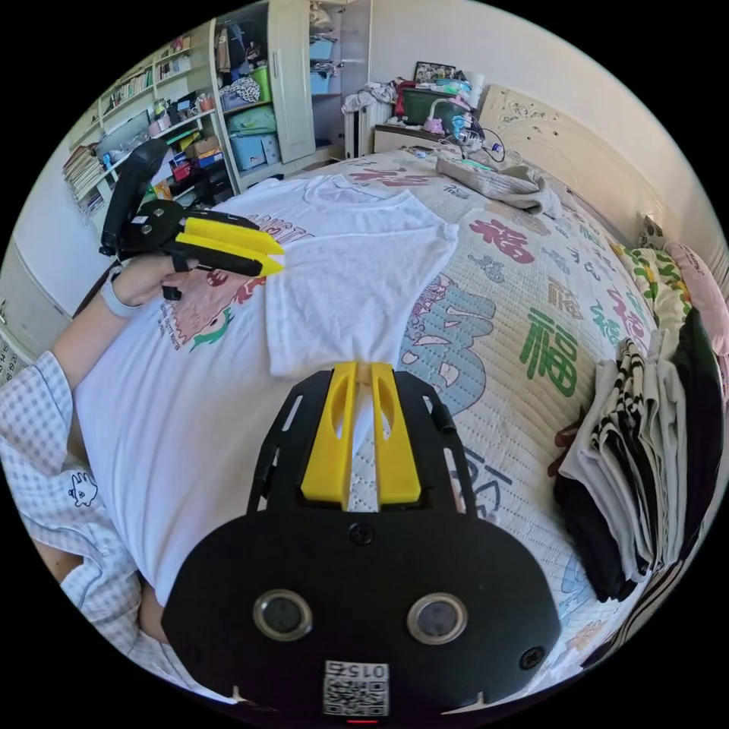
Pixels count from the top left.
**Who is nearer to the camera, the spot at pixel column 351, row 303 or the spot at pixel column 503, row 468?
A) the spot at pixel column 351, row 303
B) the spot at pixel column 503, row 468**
B) the spot at pixel column 503, row 468

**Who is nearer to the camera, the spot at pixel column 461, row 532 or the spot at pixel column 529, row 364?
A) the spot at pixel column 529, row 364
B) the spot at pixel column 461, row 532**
B) the spot at pixel column 461, row 532

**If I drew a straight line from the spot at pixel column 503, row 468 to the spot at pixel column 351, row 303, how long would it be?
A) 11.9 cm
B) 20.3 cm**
B) 20.3 cm

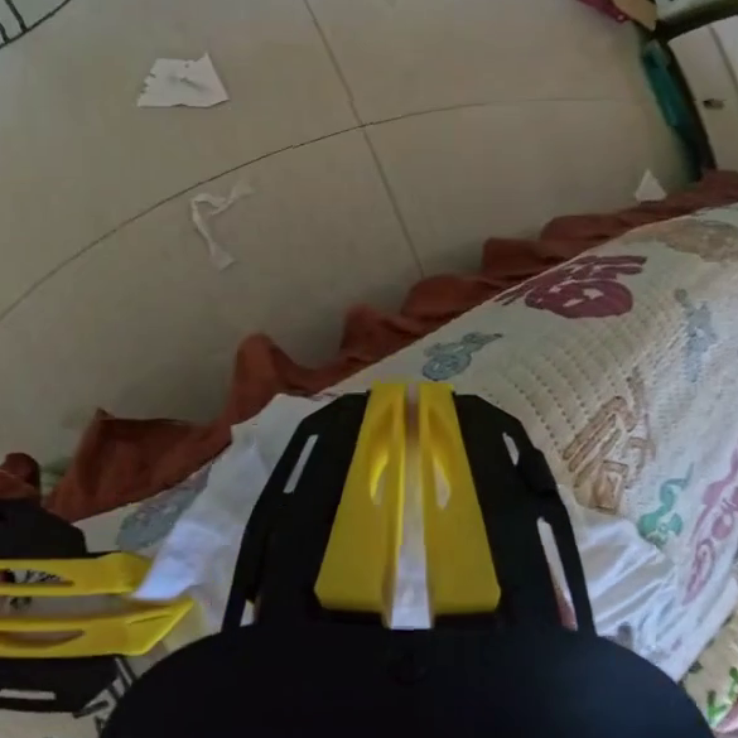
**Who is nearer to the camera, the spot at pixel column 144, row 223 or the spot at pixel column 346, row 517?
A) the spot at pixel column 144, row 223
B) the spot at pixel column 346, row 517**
B) the spot at pixel column 346, row 517

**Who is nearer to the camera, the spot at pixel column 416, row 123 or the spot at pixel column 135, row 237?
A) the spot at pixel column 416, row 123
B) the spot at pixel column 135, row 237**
B) the spot at pixel column 135, row 237

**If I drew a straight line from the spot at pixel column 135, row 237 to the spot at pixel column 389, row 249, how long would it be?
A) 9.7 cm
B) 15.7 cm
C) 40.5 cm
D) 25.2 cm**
C) 40.5 cm

